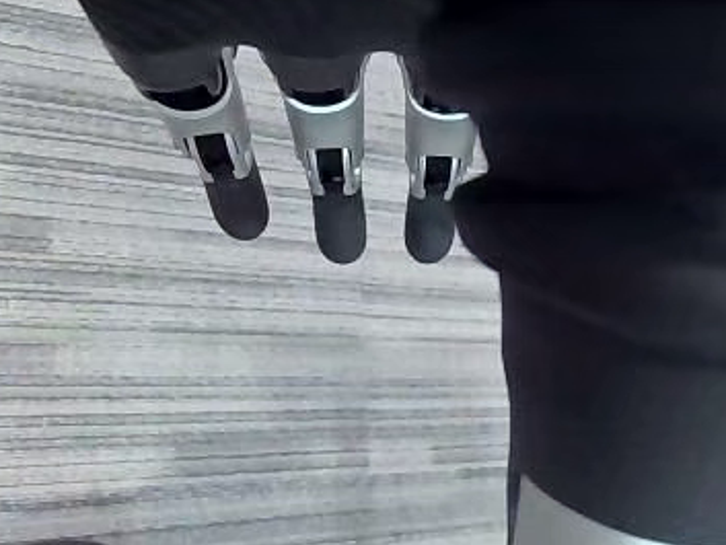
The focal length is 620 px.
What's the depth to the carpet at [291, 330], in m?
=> Around 0.599 m
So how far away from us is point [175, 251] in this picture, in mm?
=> Around 588 mm
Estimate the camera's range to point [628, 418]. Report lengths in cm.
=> Around 6.4 cm
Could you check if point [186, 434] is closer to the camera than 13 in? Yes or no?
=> No
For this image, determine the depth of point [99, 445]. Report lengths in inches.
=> Around 21.2 in
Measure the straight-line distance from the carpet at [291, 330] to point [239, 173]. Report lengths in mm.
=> Around 437 mm
